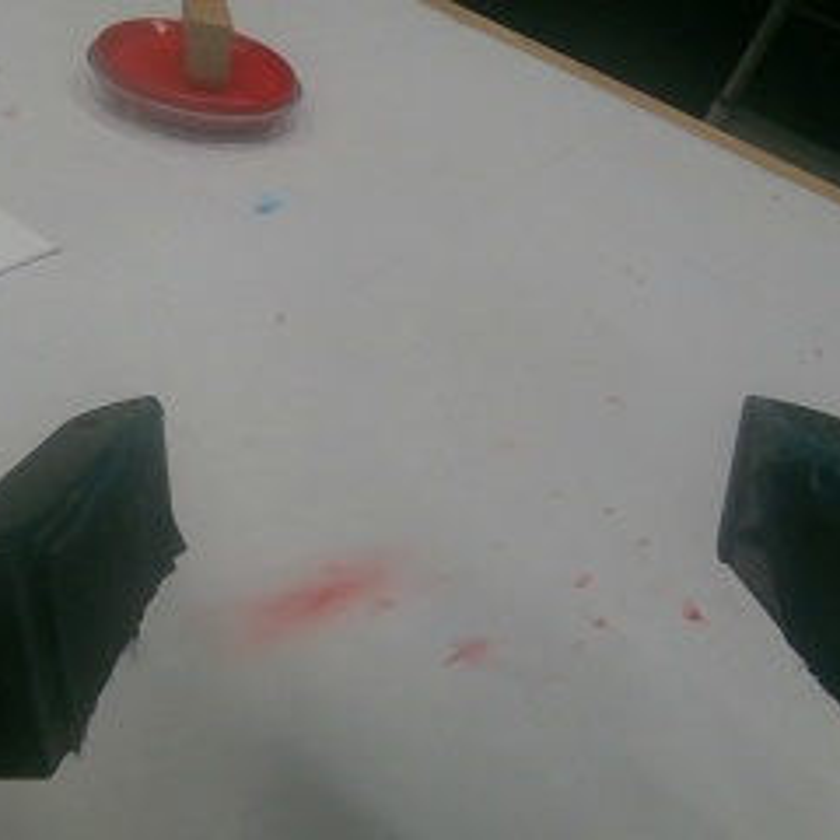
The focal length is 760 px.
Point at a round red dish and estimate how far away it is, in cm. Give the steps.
Position in the image: (246, 106)
Edge pixels: (94, 57), (295, 101)
Span in pixels = sqrt((295 - 94)^2 + (101 - 57)^2) = 206 px
Real span: about 7.4 cm
Distance from the camera = focal length * real span / span in pixels = 760 * 7.4 / 206 = 27.3 cm
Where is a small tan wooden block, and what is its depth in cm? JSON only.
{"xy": [204, 50], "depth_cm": 27.1}
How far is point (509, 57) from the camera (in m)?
0.43
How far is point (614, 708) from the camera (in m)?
0.15
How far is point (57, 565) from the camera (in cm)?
6.8
